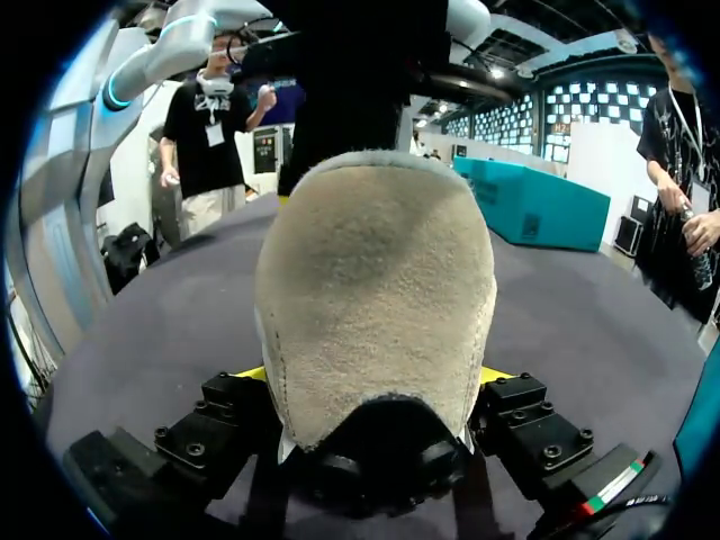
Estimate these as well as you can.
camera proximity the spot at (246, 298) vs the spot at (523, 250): the spot at (246, 298)
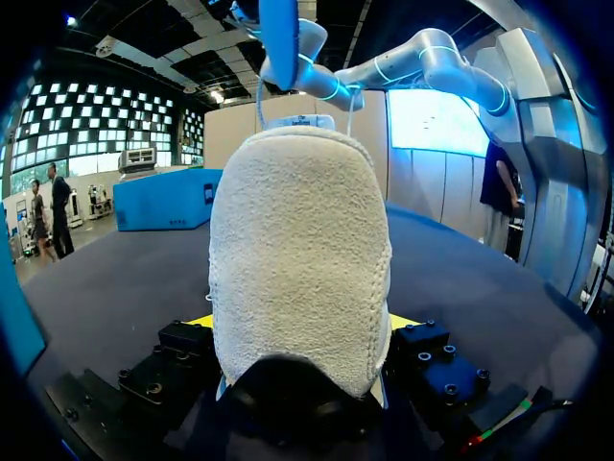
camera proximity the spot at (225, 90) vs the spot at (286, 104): the spot at (286, 104)
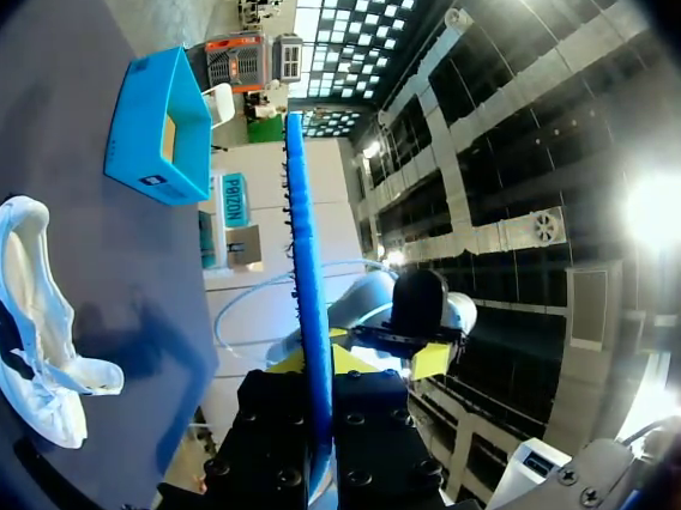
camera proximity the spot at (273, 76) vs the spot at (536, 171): the spot at (273, 76)
